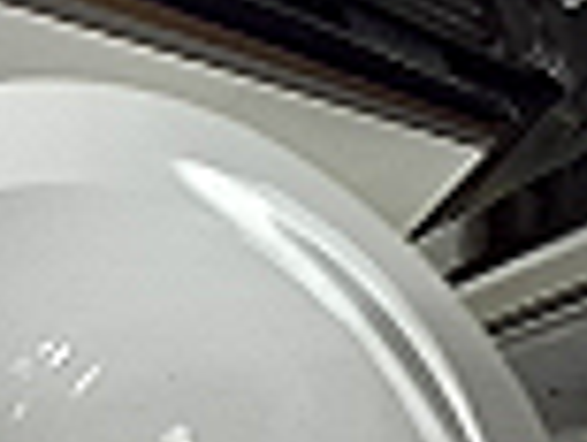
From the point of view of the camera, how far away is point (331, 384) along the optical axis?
0.628ft

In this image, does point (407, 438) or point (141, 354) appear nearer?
point (407, 438)

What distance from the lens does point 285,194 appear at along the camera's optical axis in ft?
0.669

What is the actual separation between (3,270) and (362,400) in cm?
12.0

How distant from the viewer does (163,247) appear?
0.220 m

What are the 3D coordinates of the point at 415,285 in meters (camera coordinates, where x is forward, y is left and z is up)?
(0.182, -0.033, -0.017)

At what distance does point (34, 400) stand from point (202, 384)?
0.058 meters

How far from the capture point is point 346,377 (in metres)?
0.185

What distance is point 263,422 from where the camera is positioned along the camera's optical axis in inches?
8.10

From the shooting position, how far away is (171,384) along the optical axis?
0.221 meters

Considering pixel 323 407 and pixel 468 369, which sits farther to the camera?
pixel 323 407

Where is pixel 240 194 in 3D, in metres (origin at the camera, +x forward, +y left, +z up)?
(0.204, 0.015, 0.008)

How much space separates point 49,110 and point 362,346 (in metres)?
0.121

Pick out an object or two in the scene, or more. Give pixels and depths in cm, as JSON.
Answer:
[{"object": "bowl", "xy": [110, 346], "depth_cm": 22.8}]

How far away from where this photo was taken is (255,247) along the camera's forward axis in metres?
0.205

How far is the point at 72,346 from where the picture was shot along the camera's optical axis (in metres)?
0.230

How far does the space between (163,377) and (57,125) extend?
0.084 metres
